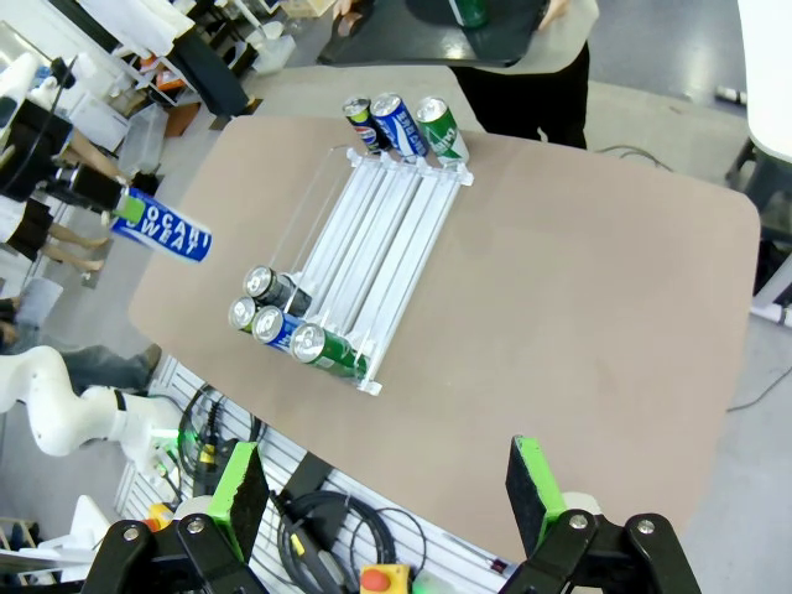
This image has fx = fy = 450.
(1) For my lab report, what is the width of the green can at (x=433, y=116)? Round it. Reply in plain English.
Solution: 5 centimeters
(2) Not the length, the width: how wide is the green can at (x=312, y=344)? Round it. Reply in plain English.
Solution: Probably around 5 centimeters.
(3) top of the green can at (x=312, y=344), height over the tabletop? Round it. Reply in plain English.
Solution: It reaches 15 centimeters.
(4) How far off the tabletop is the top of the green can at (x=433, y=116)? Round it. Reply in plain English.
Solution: Its top is 13 centimeters up.
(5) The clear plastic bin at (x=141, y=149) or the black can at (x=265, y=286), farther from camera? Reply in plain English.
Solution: Probably the clear plastic bin.
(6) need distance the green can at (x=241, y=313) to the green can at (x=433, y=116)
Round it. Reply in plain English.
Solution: roughly 40 centimeters
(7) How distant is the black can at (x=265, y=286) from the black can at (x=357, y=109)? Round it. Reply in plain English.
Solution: Around 33 centimeters.
